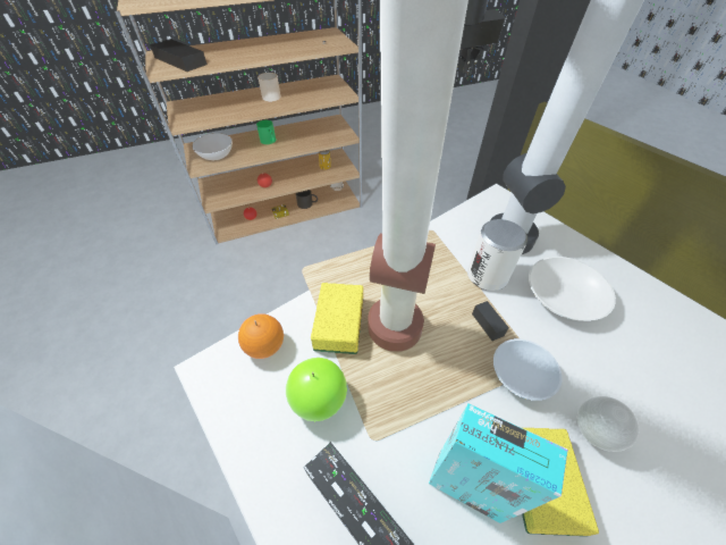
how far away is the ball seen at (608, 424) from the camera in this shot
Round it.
Roughly 44cm from the viewpoint.
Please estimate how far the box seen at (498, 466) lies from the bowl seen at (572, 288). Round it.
approx 45cm
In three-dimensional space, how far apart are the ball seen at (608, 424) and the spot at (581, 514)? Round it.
About 11cm.
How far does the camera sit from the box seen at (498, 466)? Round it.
It's 31cm away.
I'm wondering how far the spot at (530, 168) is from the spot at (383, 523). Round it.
I'd say 55cm.
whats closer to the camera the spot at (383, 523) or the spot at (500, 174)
Closer: the spot at (383, 523)
